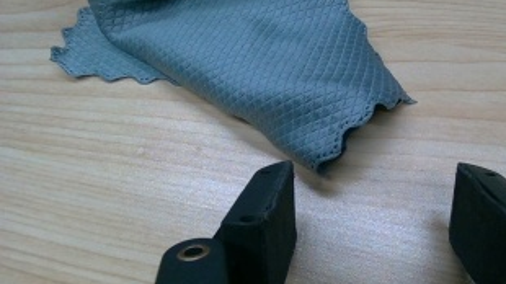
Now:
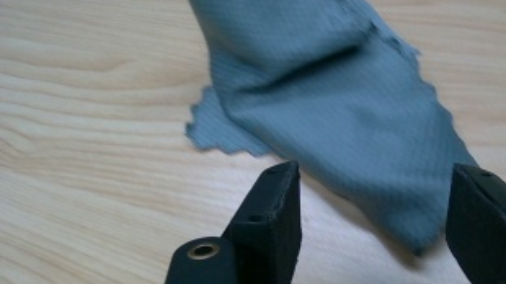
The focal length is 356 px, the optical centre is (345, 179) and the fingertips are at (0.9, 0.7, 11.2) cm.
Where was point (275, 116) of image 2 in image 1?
[160, 33]
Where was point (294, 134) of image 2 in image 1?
[181, 50]
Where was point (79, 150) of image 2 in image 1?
out of view
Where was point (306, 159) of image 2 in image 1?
[193, 76]
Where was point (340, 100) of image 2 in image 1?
[236, 11]
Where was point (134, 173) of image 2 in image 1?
out of view
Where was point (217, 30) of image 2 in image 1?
out of view
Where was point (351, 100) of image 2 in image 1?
[250, 11]
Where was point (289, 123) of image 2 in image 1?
[176, 38]
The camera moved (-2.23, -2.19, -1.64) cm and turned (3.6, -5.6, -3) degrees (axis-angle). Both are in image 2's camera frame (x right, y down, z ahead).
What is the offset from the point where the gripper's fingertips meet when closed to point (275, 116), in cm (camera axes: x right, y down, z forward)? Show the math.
Same point in image 1: (160, 33)
Lens distortion: small
With the camera's turn undone = (160, 33) rotated by (-3.6, 5.6, 3) degrees = (213, 56)
Disparity in x = 213 - 275 = -62 px
Pixels from centre = 213 - 345 = -132 px
Depth = (focal length * move right - pixels from centre * move ahead) / disparity = (356 * (-2.23) - (-132) * (-1.64)) / (-62) = (-793.88 - 216.48) / (-62) = -1010.36 / (-62) = 16.3 cm
Right of the camera = (x - centre x) * depth / focal length = (275 - 345) * 16.3 / 356 = -3.2 cm
Down from the camera = (y - centre y) * depth / focal length = (116 - 179) * 16.3 / 356 = -2.9 cm
From the fingertips = (right, down, depth) - fingertips = (-3.2, -2.9, 16.3) - (0.9, 0.7, 11.2) = (-4.1, -3.6, 5.1) cm
If I closed now, would that point be between the fingertips? no
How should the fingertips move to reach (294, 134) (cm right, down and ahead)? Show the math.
Same point in image 1: (181, 50)
Lens distortion: small
With the camera's turn undone = (181, 50) rotated by (-3.6, 5.6, 3) degrees = (230, 72)
Disparity in x = 230 - 294 = -64 px
Pixels from centre = 230 - 345 = -115 px
Depth = (focal length * move right - pixels from centre * move ahead) / disparity = (356 * (-2.23) - (-115) * (-1.64)) / (-64) = (-793.88 - 188.6) / (-64) = -982.48 / (-64) = 15.4 cm
Right of the camera = (x - centre x) * depth / focal length = (294 - 345) * 15.4 / 356 = -2.2 cm
Down from the camera = (y - centre y) * depth / focal length = (134 - 179) * 15.4 / 356 = -1.9 cm
From the fingertips = (right, down, depth) - fingertips = (-2.2, -1.9, 15.4) - (0.9, 0.7, 11.2) = (-3.1, -2.6, 4.2) cm
If I closed now, would that point be between the fingertips? no
